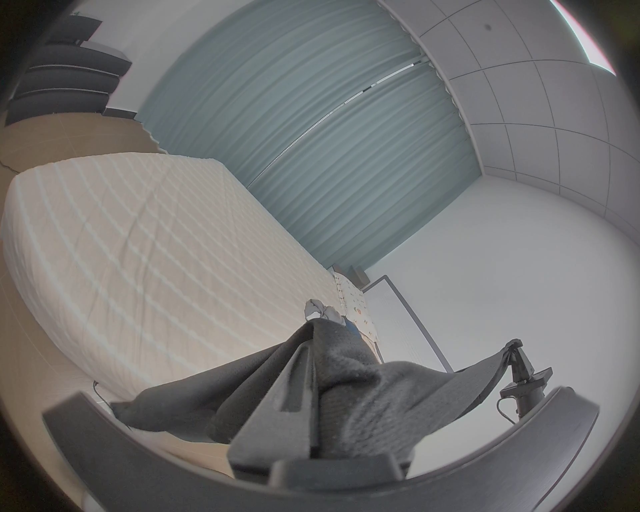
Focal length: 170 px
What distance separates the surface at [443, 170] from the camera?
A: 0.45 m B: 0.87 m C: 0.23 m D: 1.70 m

D

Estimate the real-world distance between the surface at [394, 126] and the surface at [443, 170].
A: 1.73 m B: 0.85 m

B

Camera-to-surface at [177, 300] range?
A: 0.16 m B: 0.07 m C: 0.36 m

C

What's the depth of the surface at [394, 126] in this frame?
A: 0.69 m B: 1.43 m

B

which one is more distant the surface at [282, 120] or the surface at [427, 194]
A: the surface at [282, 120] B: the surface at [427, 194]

B

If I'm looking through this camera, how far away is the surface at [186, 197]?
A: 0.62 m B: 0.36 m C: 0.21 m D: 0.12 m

A

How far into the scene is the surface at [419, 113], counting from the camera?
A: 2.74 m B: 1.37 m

B

